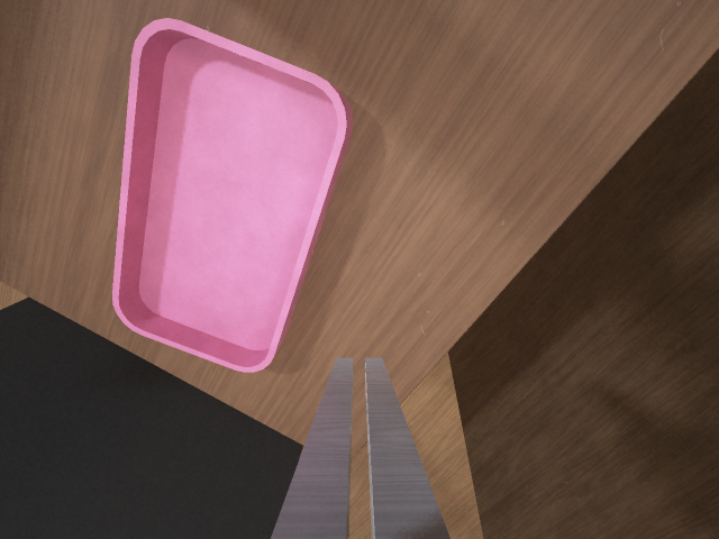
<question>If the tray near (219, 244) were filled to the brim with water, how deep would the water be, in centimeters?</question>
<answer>3 centimeters</answer>
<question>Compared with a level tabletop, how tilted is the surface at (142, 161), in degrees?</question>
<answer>90°</answer>
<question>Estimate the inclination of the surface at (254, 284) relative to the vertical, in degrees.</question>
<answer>90°</answer>
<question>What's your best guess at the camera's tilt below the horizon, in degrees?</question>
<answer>67°</answer>
